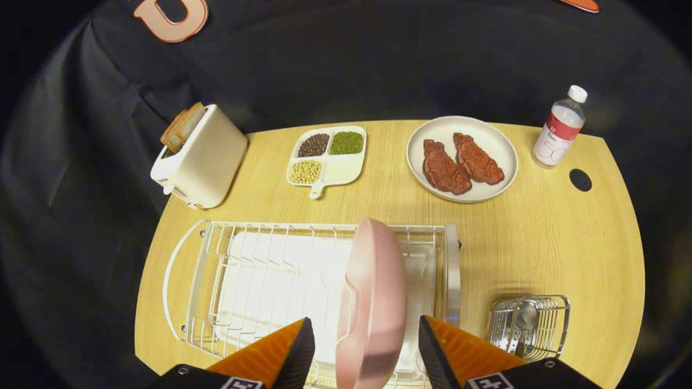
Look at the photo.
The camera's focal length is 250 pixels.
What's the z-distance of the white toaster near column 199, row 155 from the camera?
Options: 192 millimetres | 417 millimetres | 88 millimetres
417 millimetres
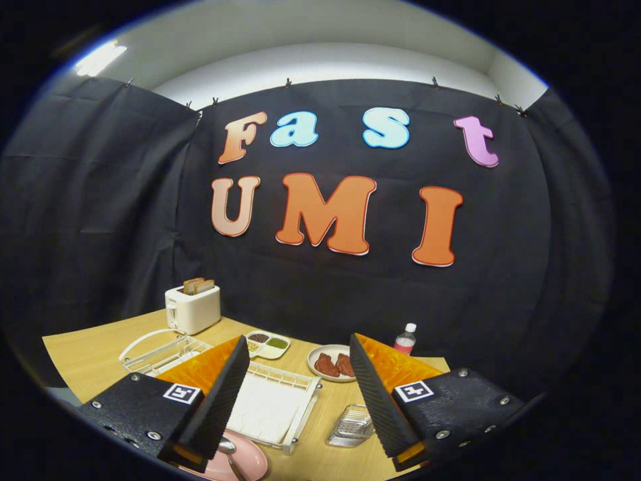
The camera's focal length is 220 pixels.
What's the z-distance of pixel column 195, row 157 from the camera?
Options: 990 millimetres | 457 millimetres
990 millimetres
